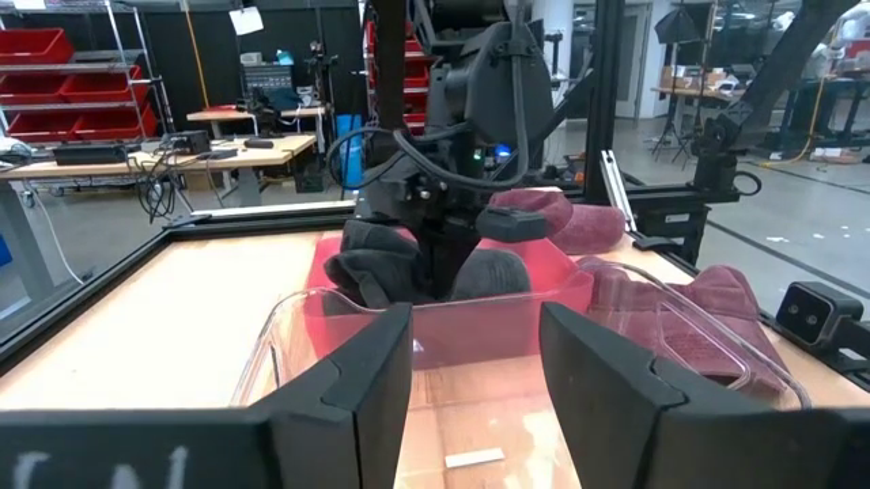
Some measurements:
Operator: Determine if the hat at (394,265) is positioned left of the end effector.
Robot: yes
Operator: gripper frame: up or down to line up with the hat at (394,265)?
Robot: down
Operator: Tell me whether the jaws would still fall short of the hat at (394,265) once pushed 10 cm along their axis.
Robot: yes
